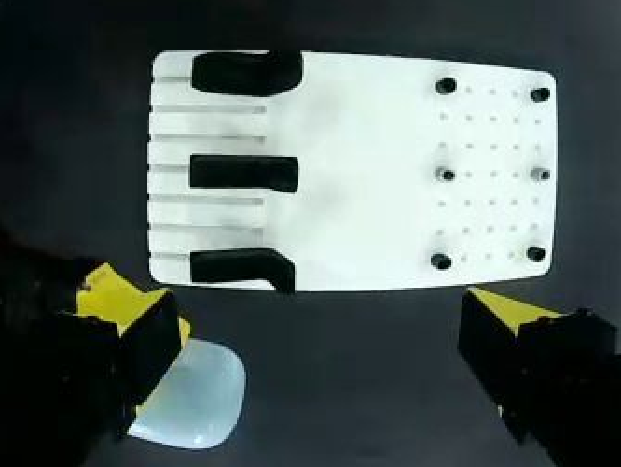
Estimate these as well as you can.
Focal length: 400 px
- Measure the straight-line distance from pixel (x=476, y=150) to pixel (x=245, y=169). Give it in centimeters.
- 15.7 cm.
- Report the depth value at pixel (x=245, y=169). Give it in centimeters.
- 23.1 cm.
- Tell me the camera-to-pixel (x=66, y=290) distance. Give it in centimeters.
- 11.0 cm.
